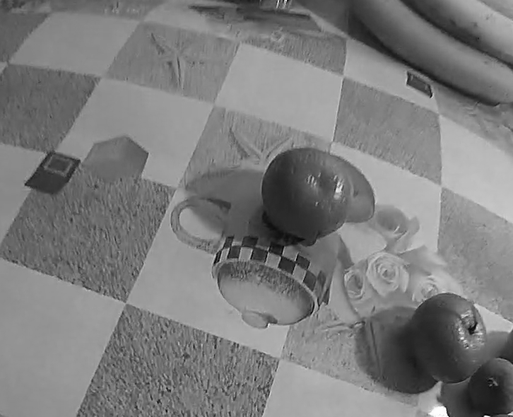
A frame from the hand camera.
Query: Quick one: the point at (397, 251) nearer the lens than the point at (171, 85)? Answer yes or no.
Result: Yes.
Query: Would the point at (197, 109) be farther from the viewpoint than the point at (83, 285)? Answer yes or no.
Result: Yes.
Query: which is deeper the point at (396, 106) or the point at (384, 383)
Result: The point at (396, 106).
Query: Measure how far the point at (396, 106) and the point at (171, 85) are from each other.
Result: Approx. 139 millimetres.
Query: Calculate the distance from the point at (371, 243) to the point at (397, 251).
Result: Approx. 14 millimetres.
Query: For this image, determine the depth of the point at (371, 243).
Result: Approx. 207 millimetres.
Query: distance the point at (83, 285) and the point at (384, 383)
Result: Approx. 135 millimetres.
